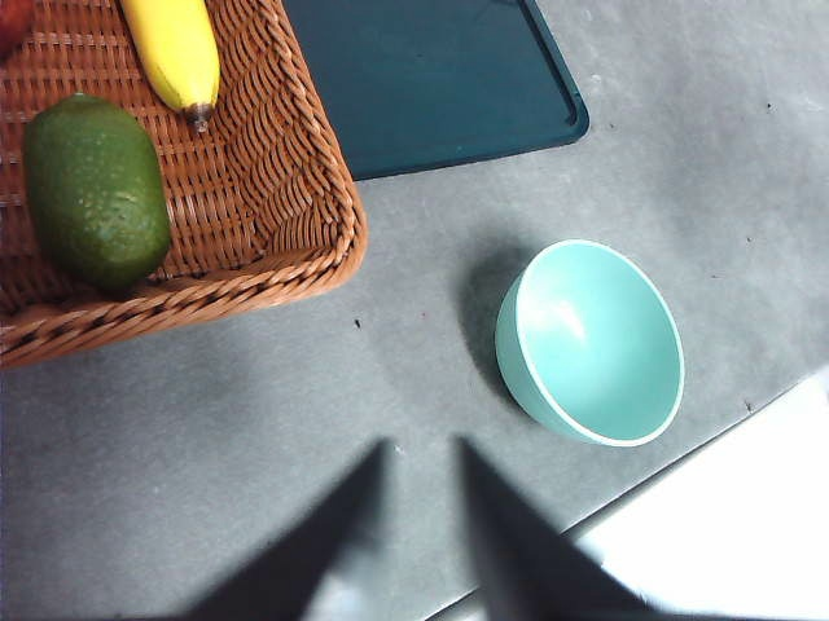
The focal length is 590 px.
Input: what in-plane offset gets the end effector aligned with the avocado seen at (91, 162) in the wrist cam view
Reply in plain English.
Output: For a straight-on approach to the avocado seen at (91, 162), shift the end effector 5.0 in to the left and 1.8 in up.
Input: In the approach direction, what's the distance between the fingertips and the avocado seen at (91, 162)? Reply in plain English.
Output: To be level with the avocado seen at (91, 162), the gripper must still advance 4.9 in.
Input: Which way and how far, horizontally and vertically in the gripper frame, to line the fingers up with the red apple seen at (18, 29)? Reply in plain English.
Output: To line the gripper up with the red apple seen at (18, 29) in its own frame, it should move 7.0 in to the left and 3.8 in up.
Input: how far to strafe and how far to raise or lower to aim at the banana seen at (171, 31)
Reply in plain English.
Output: The sideways and vertical offset from the gripper's axis to the banana seen at (171, 31) is 4.7 in to the left and 3.8 in up.
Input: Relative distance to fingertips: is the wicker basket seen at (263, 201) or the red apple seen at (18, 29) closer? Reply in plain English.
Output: The jaws are nearer to one of the wicker basket seen at (263, 201) and the red apple seen at (18, 29), namely the wicker basket.
